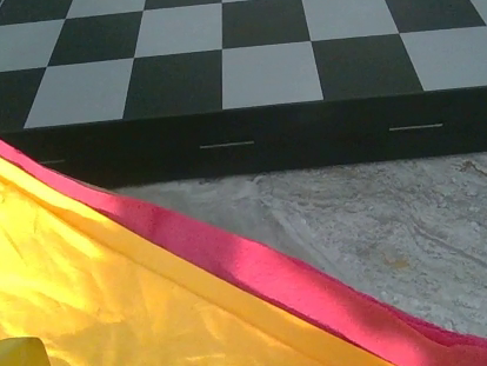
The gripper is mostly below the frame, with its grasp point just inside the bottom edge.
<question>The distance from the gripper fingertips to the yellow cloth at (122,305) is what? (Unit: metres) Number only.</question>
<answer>0.076</answer>
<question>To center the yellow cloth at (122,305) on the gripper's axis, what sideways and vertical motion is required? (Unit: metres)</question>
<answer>left by 0.050, down by 0.028</answer>
